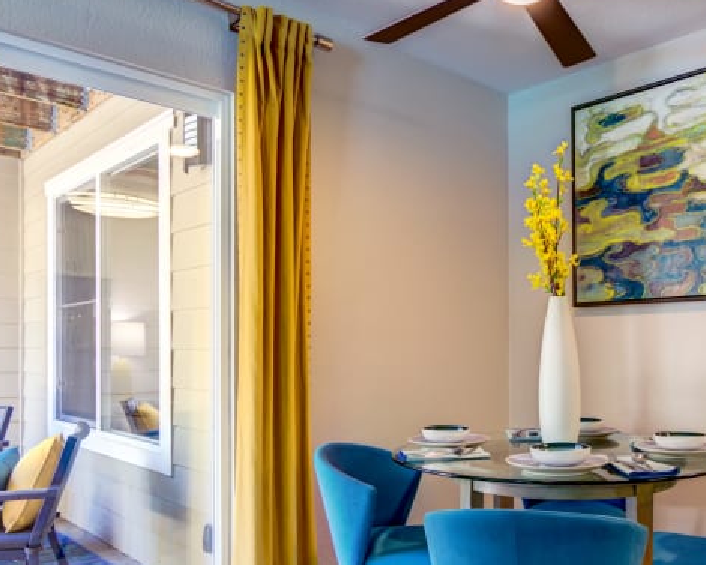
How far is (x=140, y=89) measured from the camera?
2646 millimetres

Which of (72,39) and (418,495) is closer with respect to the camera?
(72,39)

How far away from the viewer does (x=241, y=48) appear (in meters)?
2.77

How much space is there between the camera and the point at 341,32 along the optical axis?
3.22 meters

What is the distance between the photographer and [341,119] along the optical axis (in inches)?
125

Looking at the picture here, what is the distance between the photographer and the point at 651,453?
212cm

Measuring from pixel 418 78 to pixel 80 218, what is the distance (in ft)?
6.18

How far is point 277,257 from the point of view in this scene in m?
2.70

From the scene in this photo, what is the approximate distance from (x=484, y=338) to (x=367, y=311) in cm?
89

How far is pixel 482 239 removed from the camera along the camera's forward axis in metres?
3.79

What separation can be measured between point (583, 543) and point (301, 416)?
1472 millimetres

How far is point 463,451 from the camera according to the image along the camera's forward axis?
7.24ft

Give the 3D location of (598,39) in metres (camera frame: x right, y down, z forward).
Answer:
(1.14, -1.09, 3.41)

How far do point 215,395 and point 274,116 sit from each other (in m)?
1.11

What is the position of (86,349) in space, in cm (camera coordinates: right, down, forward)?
(-140, 37, 358)

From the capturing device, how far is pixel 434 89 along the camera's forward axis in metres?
3.62

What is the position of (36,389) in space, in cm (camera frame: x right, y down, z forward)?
(-157, 55, 334)

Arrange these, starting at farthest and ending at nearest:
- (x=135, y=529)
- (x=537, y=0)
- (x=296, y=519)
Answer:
(x=135, y=529) > (x=296, y=519) > (x=537, y=0)

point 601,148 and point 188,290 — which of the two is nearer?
point 188,290

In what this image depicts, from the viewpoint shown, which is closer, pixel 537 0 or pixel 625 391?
pixel 537 0

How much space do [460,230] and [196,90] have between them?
5.05 feet

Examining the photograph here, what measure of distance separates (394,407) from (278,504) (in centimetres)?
86

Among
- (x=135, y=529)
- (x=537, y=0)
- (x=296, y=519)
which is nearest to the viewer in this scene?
(x=537, y=0)
